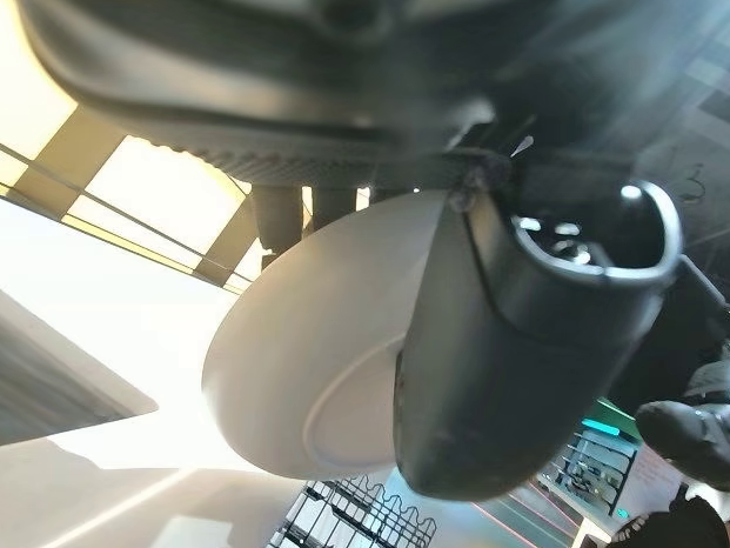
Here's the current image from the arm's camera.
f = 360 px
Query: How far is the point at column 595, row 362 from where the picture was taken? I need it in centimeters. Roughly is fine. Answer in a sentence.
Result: The distance from the camera to the point at column 595, row 362 is 6 centimeters.
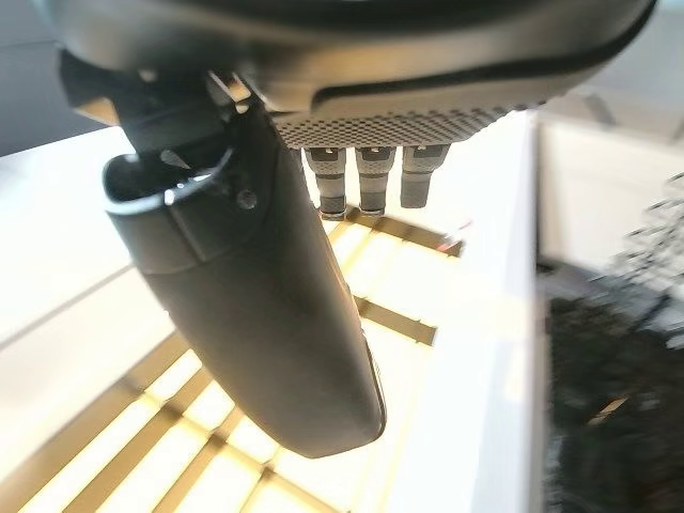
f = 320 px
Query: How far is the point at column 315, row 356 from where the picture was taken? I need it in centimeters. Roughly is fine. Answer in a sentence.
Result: The distance from the camera to the point at column 315, row 356 is 8 centimeters.
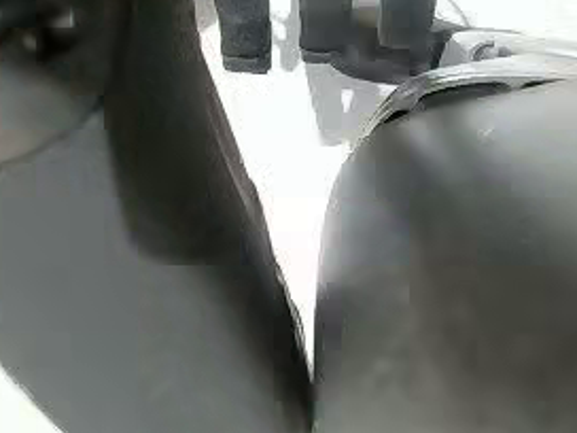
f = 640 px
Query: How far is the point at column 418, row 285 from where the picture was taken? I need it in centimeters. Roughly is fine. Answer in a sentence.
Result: The distance from the camera to the point at column 418, row 285 is 7 centimeters.
